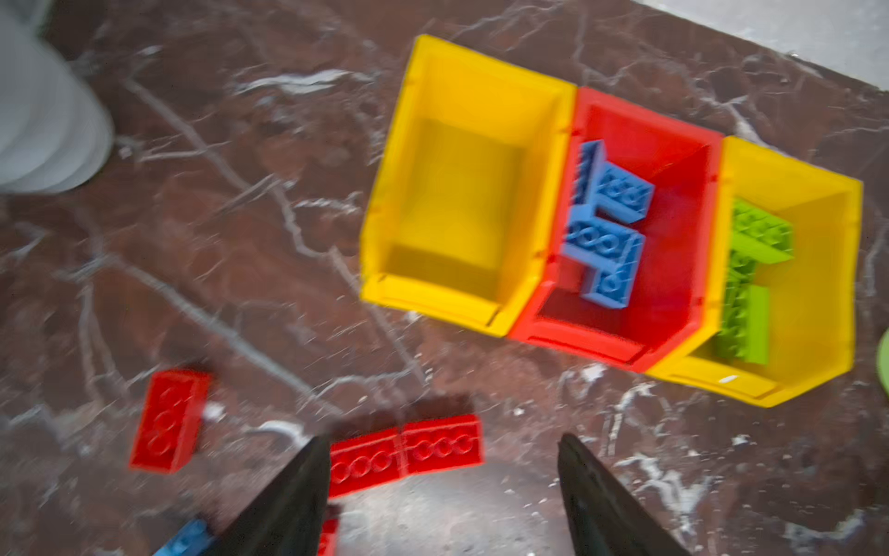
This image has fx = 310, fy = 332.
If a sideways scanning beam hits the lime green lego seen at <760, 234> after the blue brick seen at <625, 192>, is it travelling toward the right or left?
right
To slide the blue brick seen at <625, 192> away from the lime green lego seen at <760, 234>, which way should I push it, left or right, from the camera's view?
left
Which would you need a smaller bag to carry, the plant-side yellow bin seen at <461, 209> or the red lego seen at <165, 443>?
the red lego
